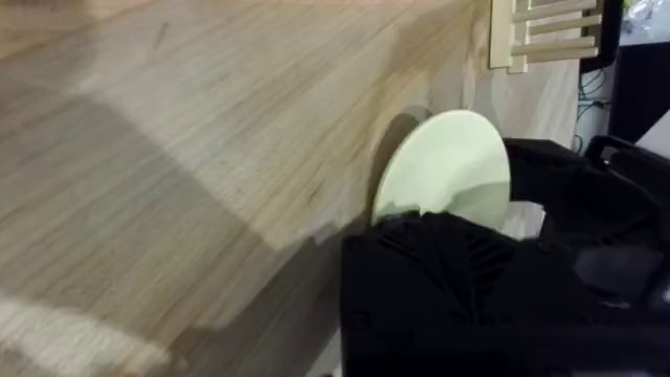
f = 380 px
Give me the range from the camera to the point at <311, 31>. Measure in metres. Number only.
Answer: 0.144
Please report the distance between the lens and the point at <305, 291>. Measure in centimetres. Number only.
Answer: 15.7
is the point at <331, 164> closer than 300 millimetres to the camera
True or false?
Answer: true
